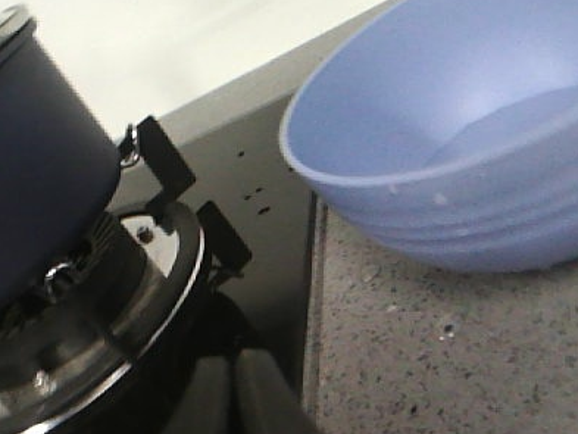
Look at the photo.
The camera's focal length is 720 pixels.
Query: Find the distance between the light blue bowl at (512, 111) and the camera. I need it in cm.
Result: 31.6 cm
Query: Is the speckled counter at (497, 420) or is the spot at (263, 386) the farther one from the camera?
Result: the speckled counter at (497, 420)
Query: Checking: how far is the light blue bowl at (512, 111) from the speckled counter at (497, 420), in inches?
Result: 5.8 in
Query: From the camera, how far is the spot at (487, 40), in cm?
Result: 31.4 cm
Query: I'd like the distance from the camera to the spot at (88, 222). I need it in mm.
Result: 321 mm
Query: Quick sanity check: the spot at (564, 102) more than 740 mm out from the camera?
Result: no
